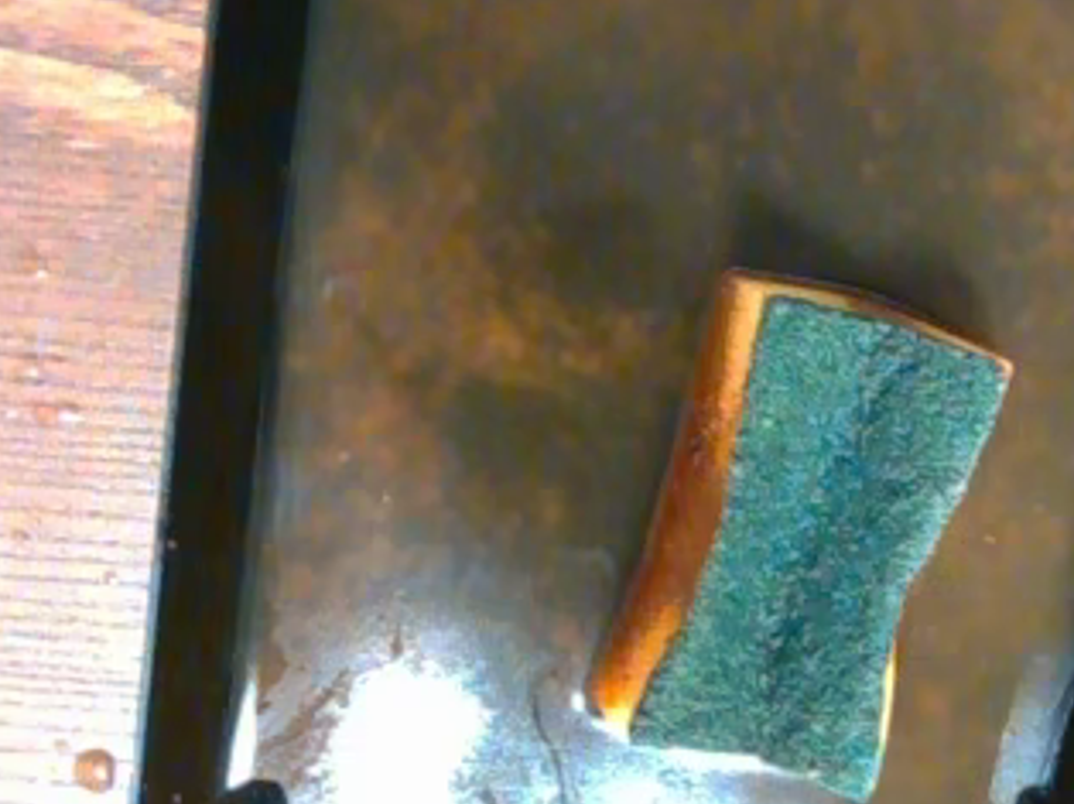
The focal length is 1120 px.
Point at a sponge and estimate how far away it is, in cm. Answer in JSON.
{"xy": [839, 402], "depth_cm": 19.5}
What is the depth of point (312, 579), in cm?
22.0
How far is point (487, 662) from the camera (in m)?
0.227
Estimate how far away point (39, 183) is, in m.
0.206
